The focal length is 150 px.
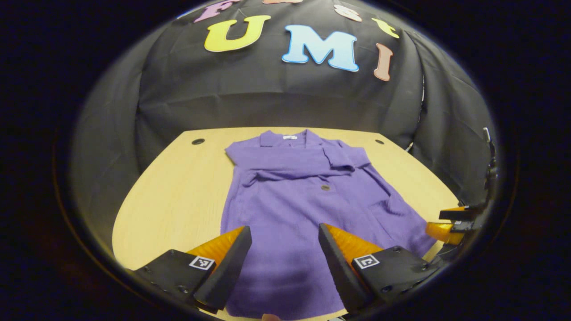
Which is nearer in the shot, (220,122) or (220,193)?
(220,193)

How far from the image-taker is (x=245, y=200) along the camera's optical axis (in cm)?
27.2

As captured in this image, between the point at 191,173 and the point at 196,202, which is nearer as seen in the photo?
the point at 196,202

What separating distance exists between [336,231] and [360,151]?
397 mm

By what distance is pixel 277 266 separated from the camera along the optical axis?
6.33 inches

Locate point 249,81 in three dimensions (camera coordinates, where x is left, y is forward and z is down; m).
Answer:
(0.170, 0.561, -0.422)

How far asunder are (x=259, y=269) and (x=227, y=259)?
0.442 ft

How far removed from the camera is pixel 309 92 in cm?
62.4

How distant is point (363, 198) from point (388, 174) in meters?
0.203

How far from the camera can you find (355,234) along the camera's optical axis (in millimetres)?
195

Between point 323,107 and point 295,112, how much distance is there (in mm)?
151

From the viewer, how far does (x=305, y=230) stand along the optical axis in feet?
0.719

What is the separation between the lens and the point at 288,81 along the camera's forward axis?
1.911ft

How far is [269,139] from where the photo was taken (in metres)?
0.528

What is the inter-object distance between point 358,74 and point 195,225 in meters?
0.948

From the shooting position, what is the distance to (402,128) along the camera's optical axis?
76.1cm

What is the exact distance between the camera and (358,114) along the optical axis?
2.369 ft

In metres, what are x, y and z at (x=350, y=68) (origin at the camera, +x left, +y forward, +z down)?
(-0.342, 0.543, -0.547)

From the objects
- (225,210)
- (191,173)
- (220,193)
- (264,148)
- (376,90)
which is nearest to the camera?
(225,210)

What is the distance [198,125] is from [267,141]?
0.449 metres

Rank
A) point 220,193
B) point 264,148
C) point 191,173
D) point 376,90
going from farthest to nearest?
point 376,90, point 264,148, point 191,173, point 220,193

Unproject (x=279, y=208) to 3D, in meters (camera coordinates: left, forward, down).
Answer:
(0.011, 0.257, 0.104)
